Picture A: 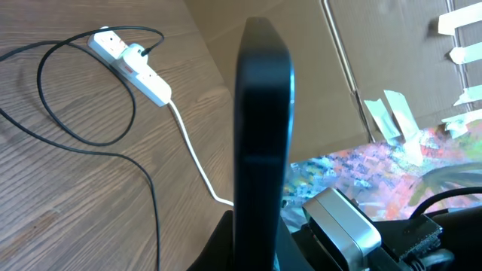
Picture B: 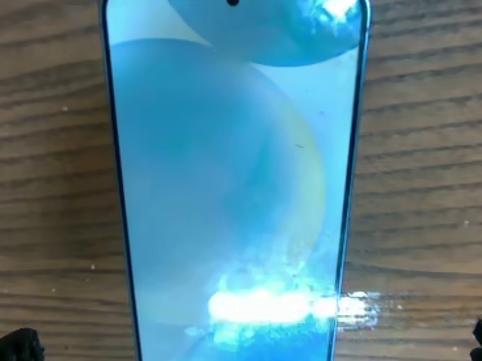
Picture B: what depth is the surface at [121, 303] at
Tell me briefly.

Around 16.4 cm.

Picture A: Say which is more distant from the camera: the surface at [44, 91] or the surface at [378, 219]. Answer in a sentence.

The surface at [378, 219] lies farther out.

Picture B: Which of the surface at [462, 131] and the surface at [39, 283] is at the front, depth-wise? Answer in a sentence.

The closer one is the surface at [462, 131].

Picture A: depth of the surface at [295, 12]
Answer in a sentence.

It's 83.6 cm away.

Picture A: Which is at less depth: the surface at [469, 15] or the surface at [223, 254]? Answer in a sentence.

The surface at [223, 254] is the nearer one.

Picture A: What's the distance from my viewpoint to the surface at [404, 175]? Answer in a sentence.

The camera is 99.2 cm from the surface at [404, 175].

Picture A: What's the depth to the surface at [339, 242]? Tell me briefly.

13.0 cm.

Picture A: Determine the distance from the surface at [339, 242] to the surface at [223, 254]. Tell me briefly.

Approximately 9.2 cm.

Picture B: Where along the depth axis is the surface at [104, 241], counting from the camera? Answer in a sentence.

The camera is 15.5 cm from the surface at [104, 241].

